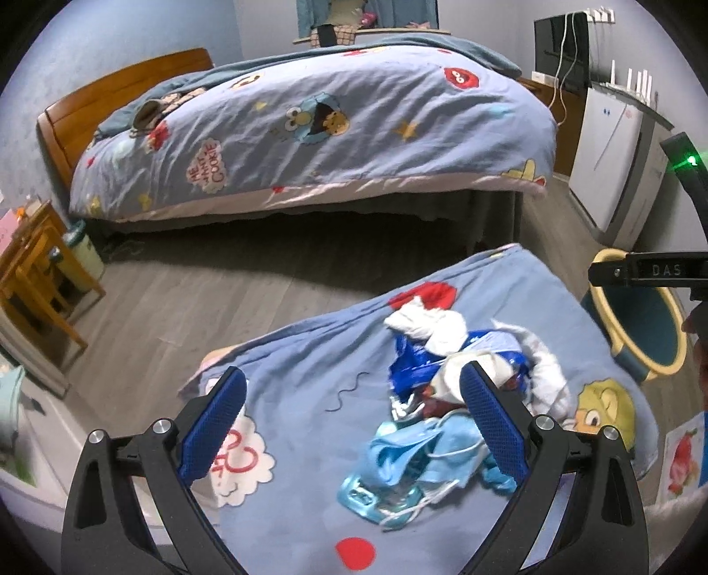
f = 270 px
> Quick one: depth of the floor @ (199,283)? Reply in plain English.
The range from the camera to the floor @ (199,283) is 0.757 m.
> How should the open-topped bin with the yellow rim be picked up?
Grip it by its rim and keep it upright so that nothing inside spills out.
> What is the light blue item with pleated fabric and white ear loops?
It is a disposable face mask.
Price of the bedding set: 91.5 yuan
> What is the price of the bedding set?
The bedding set is priced at 91.5 yuan.
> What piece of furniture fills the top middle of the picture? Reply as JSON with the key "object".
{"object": "bed"}
